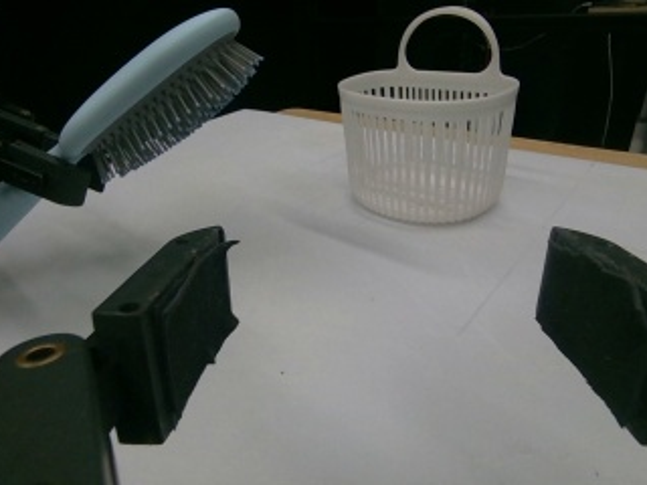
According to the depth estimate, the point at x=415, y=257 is 11.5 inches from the camera.
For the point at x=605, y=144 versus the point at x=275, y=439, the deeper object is the point at x=605, y=144.
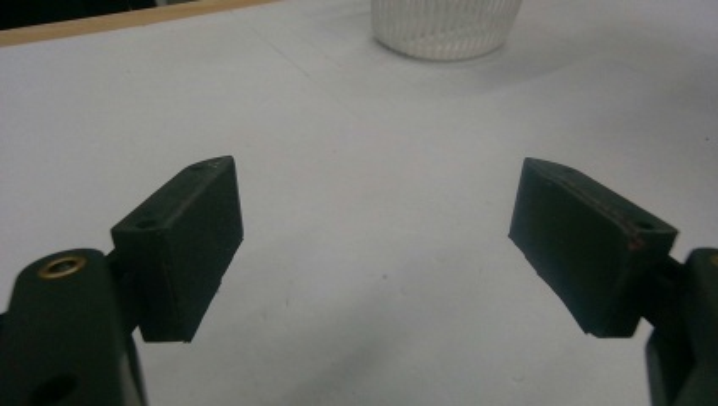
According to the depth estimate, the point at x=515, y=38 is 13.4 inches from the camera.
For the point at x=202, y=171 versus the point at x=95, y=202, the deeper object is the point at x=95, y=202.
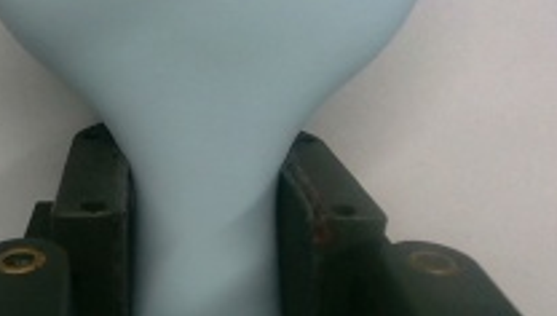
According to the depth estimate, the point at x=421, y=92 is 4.7 inches from the camera.
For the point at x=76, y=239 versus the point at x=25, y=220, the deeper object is the point at x=25, y=220.
